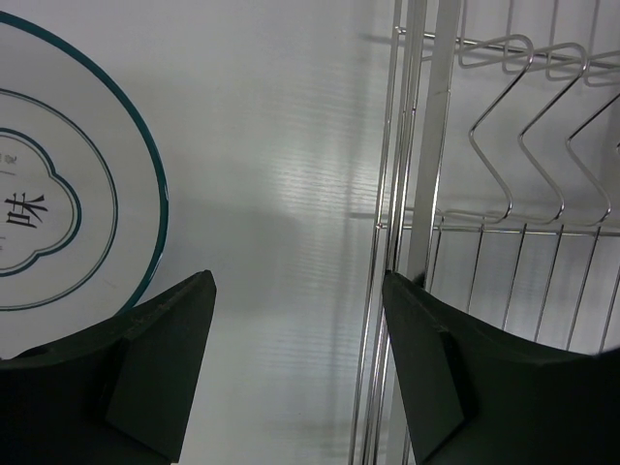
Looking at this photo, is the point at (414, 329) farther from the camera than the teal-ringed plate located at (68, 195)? No.
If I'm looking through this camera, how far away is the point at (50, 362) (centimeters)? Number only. 6.2
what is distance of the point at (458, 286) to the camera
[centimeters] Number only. 27.3
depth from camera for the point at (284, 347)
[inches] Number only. 10.0
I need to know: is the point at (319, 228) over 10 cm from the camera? Yes.
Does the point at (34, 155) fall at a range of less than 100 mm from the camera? No.
